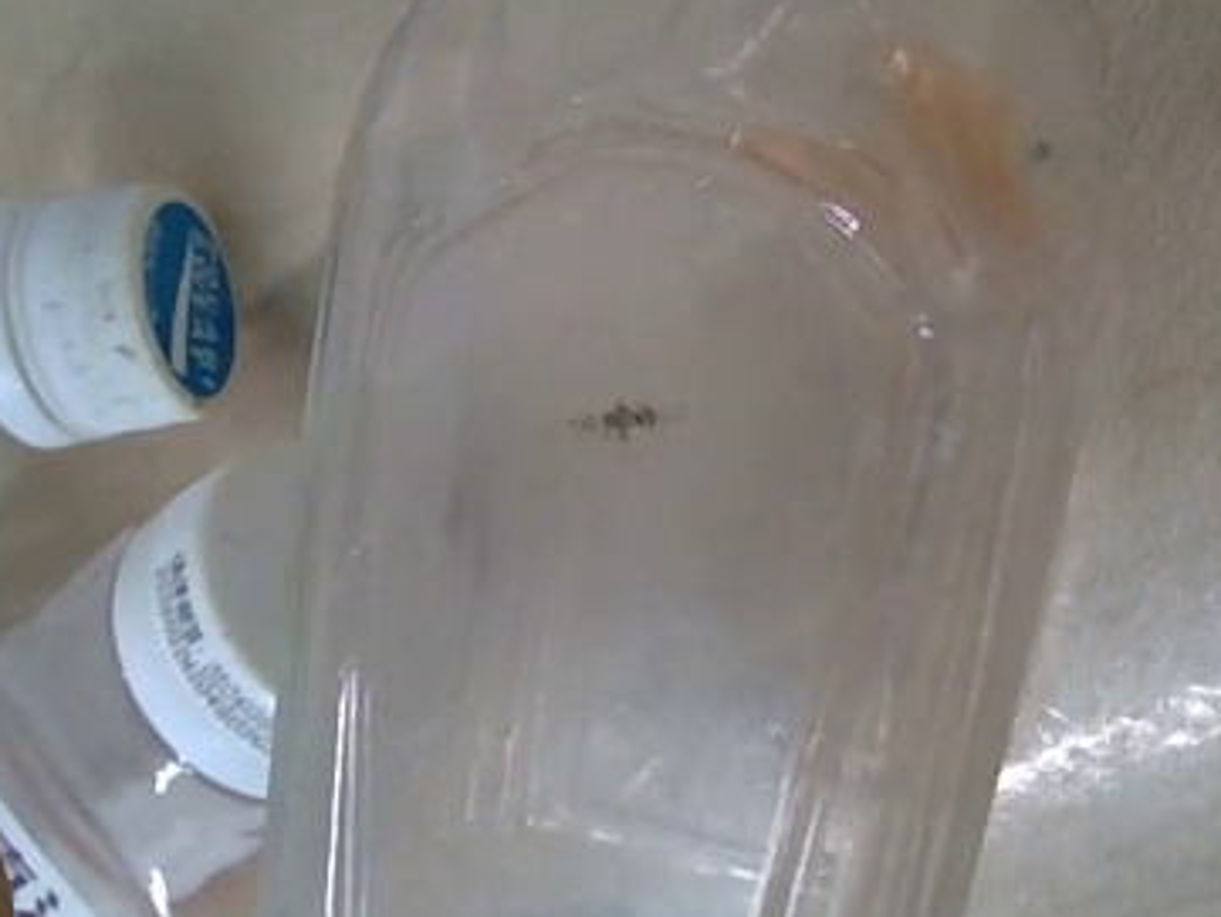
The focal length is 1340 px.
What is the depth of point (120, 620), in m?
0.147
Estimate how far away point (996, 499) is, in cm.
14.3
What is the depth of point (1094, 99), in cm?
12.7
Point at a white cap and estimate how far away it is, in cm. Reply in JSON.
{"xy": [96, 299], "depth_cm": 14.9}
